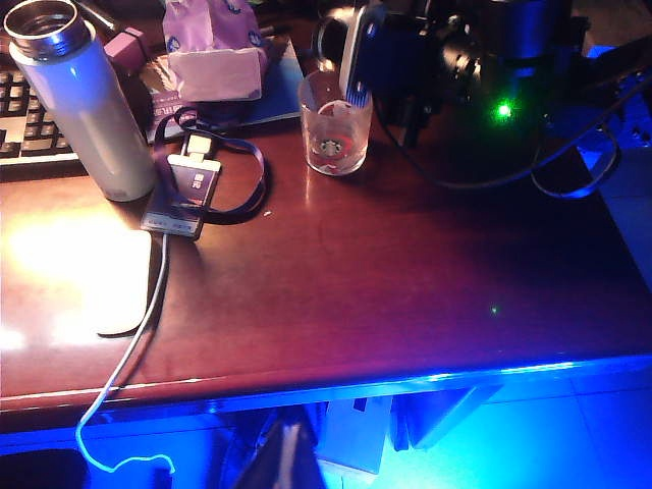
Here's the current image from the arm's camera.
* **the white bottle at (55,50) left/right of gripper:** left
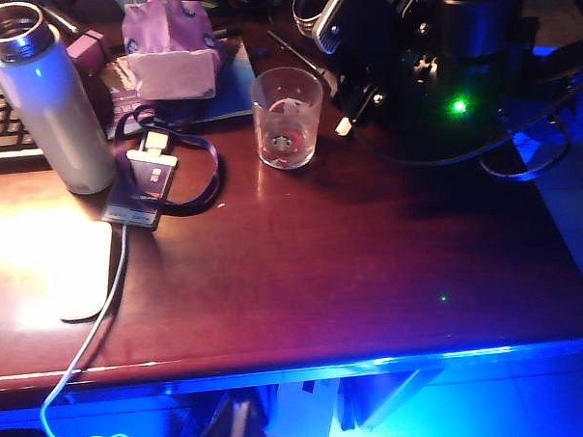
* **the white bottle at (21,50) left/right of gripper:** left
